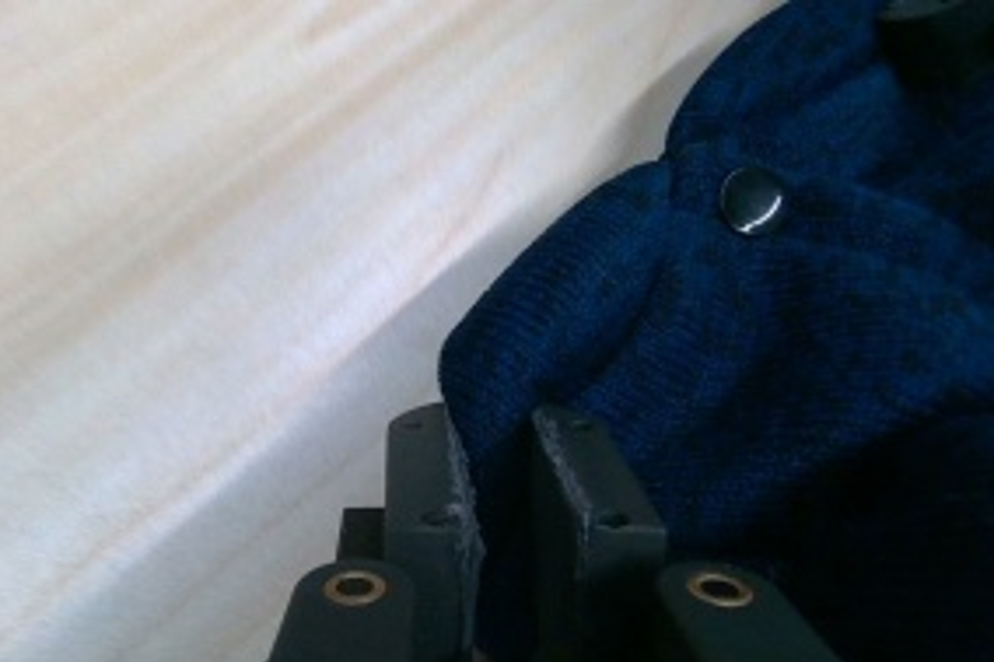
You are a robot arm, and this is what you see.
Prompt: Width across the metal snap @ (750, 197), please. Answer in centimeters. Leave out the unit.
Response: 1.1

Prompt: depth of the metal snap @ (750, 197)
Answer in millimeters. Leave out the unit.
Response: 122

